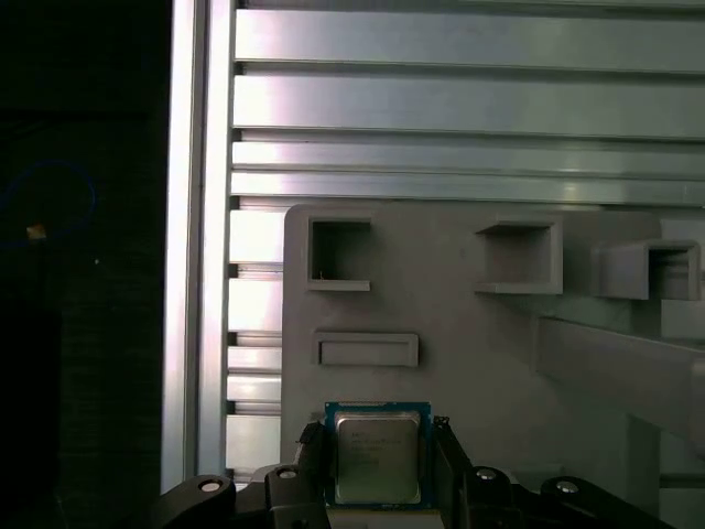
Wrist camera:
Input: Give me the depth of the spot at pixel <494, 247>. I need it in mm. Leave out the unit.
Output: 249
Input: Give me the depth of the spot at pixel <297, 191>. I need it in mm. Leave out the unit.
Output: 256
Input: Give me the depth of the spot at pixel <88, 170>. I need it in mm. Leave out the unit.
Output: 1108
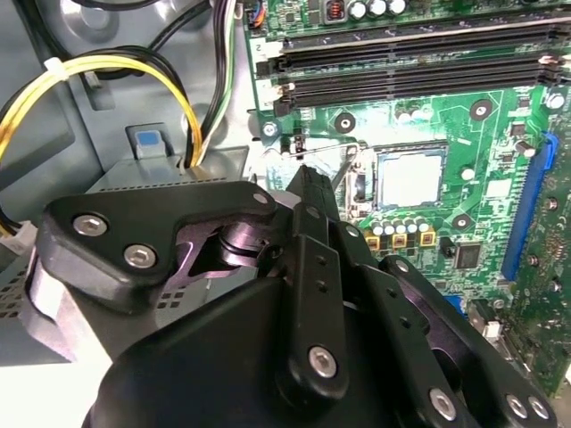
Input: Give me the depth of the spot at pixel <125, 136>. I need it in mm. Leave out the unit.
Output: 220
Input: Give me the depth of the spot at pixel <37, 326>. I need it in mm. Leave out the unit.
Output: 78
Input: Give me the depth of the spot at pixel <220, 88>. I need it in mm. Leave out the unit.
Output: 188
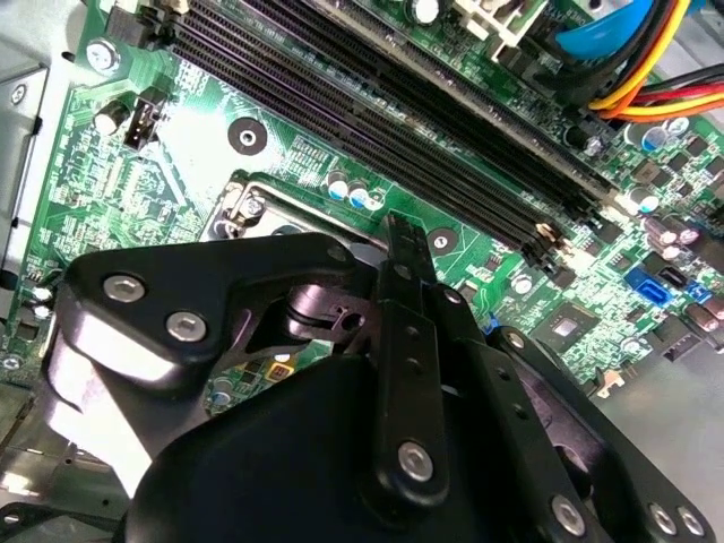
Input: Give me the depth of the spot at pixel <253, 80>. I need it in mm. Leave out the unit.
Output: 123
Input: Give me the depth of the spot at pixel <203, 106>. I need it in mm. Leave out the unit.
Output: 132
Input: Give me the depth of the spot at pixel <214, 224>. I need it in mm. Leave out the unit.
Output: 151
